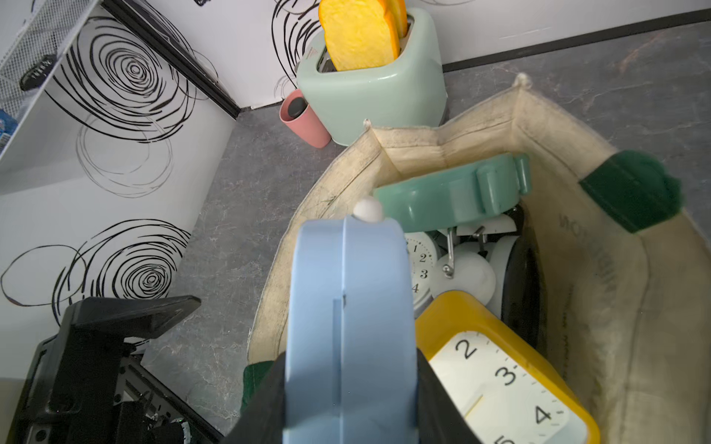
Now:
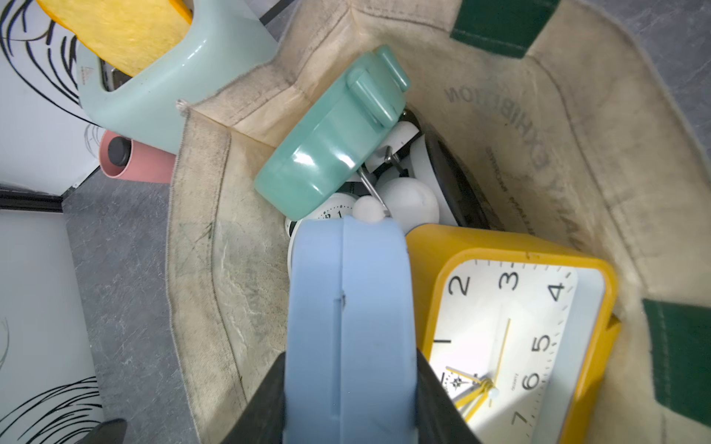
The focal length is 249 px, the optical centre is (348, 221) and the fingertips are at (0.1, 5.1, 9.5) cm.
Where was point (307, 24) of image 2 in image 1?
[473, 117]
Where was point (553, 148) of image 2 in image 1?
[618, 317]
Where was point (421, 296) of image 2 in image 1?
[432, 330]
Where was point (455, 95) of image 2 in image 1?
[566, 224]
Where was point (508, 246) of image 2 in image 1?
[522, 352]
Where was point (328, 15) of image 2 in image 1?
[492, 118]
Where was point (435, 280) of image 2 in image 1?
[449, 328]
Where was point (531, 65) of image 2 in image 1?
[638, 243]
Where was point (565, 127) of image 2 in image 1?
[635, 307]
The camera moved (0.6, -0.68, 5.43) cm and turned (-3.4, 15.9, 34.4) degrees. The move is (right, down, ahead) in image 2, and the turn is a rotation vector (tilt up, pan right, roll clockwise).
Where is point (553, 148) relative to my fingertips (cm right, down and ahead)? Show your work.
In image 1: (618, 317)
Lens distortion: small
Corrected for the turn = (618, 317) rotated by (3.4, -15.9, -34.4) degrees = (503, 168)
Shift in x = 503 - 553 = -50 px
Pixels from centre = 503 - 348 = 155 px
Depth = (focal length * move right - pixels from centre * move ahead) / shift = (249 * 0.6 - 155 * 5.43) / (-50) = (149.4 - 841.65) / (-50) = -692.25 / (-50) = 13.8 cm
Right of the camera ~ 11.4 cm
Down from the camera ~ -3.8 cm
Offset = (right, down, depth) - fingertips = (11.4, -3.8, 13.8) - (0.1, 5.1, 9.5) = (11.3, -8.9, 4.3) cm
Between the fingers? no
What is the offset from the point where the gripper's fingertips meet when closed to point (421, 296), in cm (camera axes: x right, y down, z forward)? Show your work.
In image 1: (432, 330)
Lens distortion: small, but non-square pixels can throw off triangulation
Depth ~ 11.3 cm
Right of the camera ~ 3.4 cm
Down from the camera ~ 3.2 cm
Offset = (right, down, depth) - fingertips = (3.4, 3.2, 11.3) - (0.1, 5.1, 9.5) = (3.3, -1.9, 1.8) cm
Between the fingers? no
